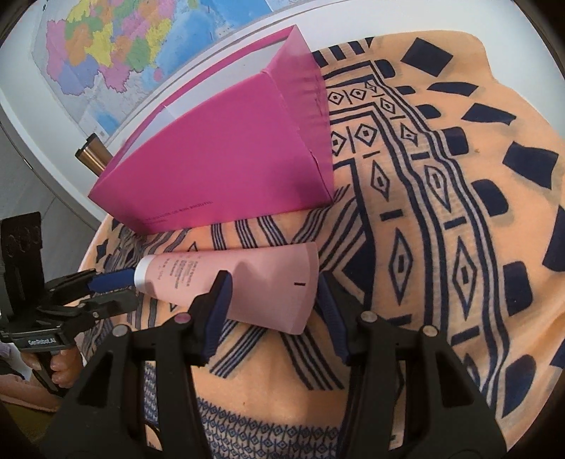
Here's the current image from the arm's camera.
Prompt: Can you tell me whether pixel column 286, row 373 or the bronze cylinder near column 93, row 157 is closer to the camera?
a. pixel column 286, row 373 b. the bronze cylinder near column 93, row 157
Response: a

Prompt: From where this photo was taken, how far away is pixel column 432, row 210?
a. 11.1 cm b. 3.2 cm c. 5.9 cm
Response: a

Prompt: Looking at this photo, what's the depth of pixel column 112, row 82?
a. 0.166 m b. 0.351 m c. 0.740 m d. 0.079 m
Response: b

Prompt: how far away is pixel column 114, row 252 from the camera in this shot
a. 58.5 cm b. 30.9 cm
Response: b

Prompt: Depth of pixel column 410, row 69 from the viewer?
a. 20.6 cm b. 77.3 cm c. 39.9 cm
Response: a

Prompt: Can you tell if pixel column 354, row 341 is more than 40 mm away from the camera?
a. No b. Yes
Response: b

